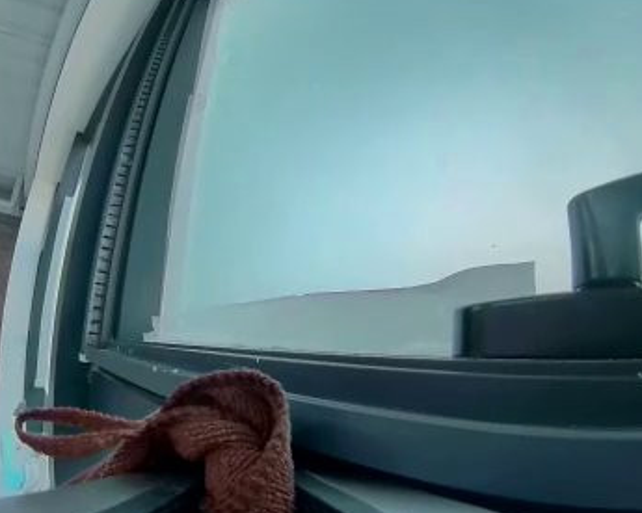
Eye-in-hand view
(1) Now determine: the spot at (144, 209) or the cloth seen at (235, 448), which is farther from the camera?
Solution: spot at (144, 209)
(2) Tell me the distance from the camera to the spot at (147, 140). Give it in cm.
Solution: 35.2
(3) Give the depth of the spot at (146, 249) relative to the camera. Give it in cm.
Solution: 31.2
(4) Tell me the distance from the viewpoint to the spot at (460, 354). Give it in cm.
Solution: 10.4
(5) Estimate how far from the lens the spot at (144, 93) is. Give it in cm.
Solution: 36.9
